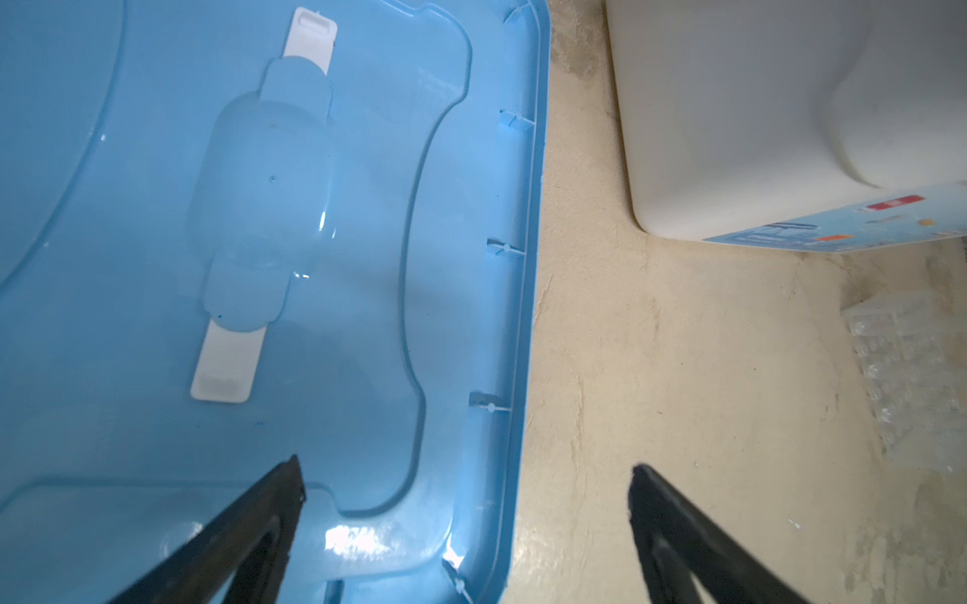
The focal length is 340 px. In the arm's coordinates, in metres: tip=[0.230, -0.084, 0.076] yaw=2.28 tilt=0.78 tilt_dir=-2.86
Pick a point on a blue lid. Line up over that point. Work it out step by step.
Blue lid: pixel (262, 209)
Where the gripper would land: (409, 447)
Error right in the picture ≈ -0.064 m
Error up in the picture ≈ 0.091 m
Picture right, in the arm's axes = (cos(yaw), sin(yaw)) = (cos(2.28), sin(2.28)) = (-0.651, 0.759)
Picture up, in the arm's axes = (-sin(yaw), cos(yaw)) = (-0.759, -0.651)
Move = error right × picture right + error up × picture up = -0.064 × (-0.651, 0.759) + 0.091 × (-0.759, -0.651) = (-0.027, -0.108) m
Goal = tip + move = (0.230, -0.084) + (-0.027, -0.108) = (0.203, -0.192) m
Length of the move = √((-0.027)² + (-0.108)²) = 0.111 m
Lined up before moving (within 0.02 m)? 0.111 ≥ 0.02, so no
